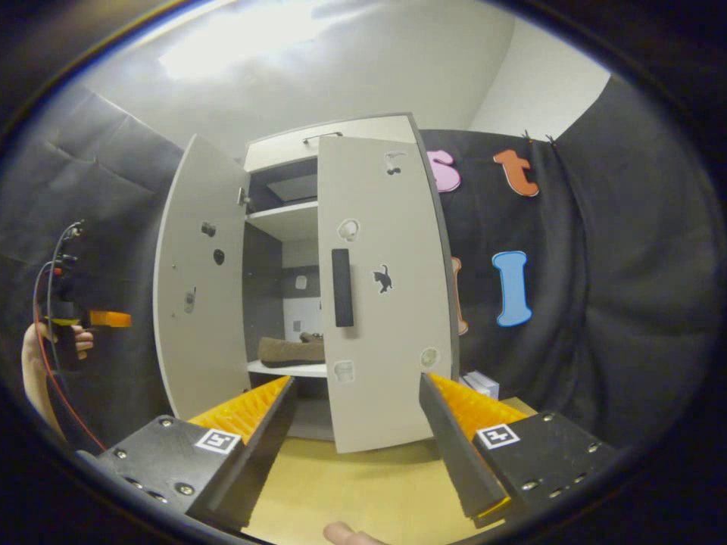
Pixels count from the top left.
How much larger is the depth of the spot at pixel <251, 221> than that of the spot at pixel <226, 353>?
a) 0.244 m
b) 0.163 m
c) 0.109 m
b) 0.163 m
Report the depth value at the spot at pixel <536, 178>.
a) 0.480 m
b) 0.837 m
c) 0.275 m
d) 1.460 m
b) 0.837 m
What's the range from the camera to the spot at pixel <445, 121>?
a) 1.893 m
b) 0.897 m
a) 1.893 m
